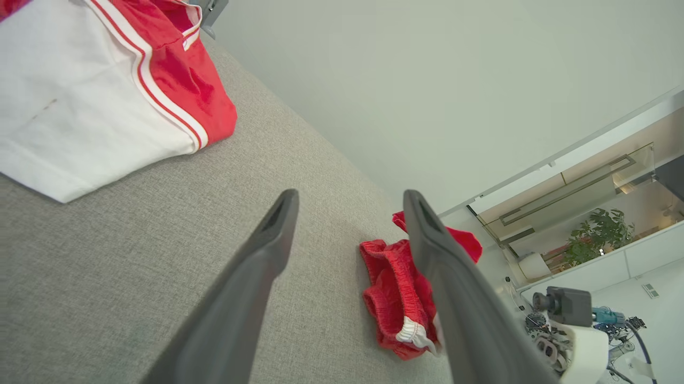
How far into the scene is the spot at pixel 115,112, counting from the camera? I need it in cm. Close to 16.2 cm.
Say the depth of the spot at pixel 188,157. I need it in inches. 8.6 in from the camera.
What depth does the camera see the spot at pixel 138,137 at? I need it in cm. Estimated at 17.1 cm.
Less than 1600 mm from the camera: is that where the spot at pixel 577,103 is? yes
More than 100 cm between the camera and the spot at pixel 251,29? no
